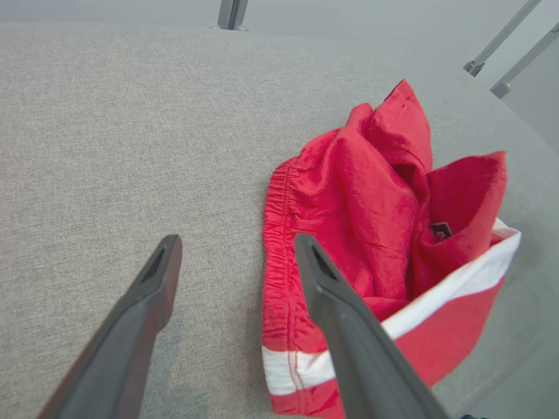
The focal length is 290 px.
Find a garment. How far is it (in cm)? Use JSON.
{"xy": [420, 245], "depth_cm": 19.3}
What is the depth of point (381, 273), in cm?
18.4
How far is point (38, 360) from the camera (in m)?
0.140
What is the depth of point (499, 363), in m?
0.219
